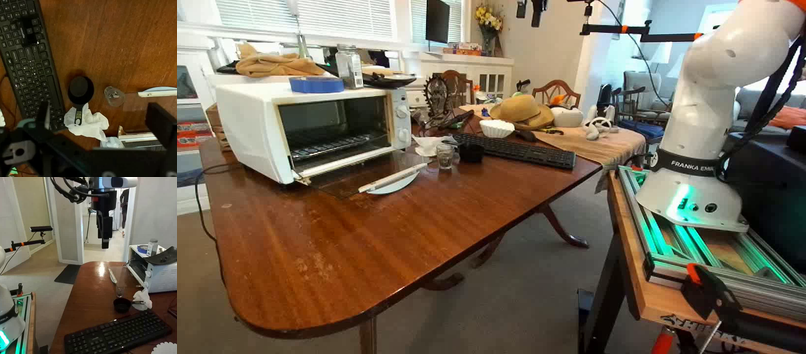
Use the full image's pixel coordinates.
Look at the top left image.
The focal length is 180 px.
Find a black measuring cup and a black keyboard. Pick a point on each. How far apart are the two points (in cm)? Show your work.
Black measuring cup: pixel (80, 90), depth ≈ 56.7 cm
Black keyboard: pixel (27, 61), depth ≈ 50.3 cm
Offset in the image plane ≈ 17.5 cm
Depth offset = 56.7 - 50.3 = 6.4 cm
Straight-line distance = sqrt(offset in the image plane^2 + depth offset^2) = sqrt(17.5^2 + 6.4^2) = 18.6 cm
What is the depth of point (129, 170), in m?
0.083
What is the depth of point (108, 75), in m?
0.563
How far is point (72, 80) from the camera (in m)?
0.552
